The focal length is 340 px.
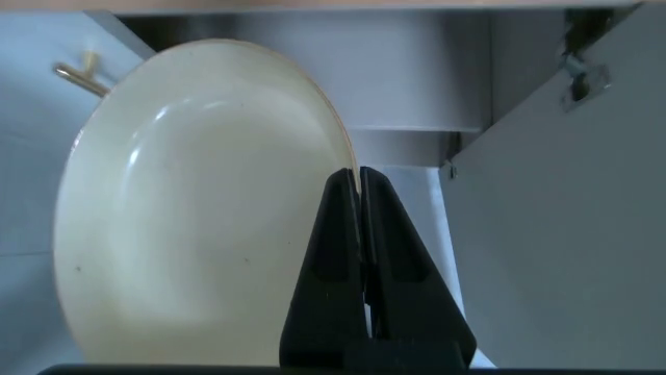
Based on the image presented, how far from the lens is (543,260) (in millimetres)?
401

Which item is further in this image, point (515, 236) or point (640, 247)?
point (515, 236)

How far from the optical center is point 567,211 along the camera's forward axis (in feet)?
1.135

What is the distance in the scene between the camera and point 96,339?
0.759 ft

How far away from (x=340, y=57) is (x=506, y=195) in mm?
343

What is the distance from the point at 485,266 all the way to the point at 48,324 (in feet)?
2.866

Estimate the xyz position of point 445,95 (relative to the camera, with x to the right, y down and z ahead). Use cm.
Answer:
(18.7, -14.9, 55.6)

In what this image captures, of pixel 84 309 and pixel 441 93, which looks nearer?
pixel 84 309

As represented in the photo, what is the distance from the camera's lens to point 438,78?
0.563 meters

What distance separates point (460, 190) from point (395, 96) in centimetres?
23.7

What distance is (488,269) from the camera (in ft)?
1.895

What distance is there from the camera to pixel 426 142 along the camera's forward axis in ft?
2.693

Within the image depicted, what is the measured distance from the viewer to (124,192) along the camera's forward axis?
264 millimetres

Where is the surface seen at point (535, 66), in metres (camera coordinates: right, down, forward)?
(0.231, -0.136, 0.384)

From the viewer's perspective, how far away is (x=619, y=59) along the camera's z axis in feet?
0.850

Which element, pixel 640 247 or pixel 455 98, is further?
pixel 455 98

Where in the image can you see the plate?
(198, 198)

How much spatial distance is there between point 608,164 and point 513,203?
0.594 feet
